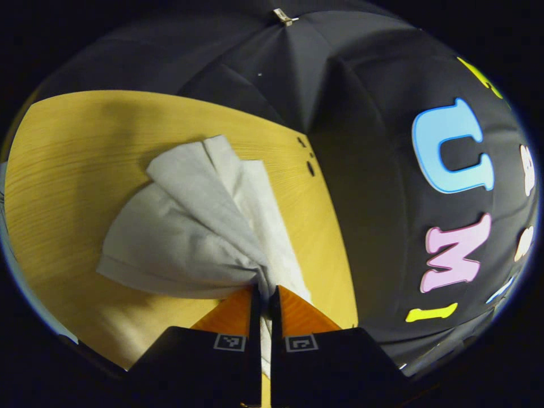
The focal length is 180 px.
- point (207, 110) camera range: 8 in
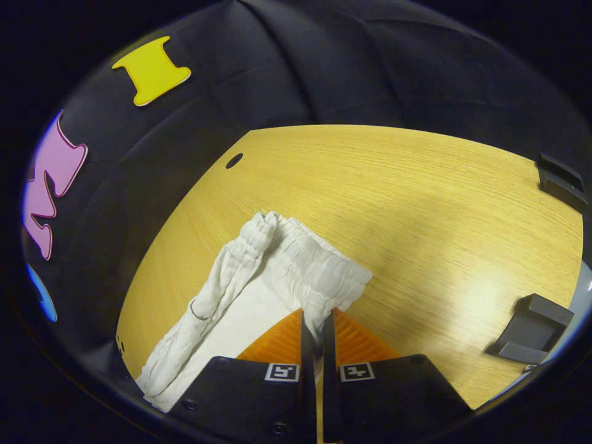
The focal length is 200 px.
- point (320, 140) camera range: 11 in
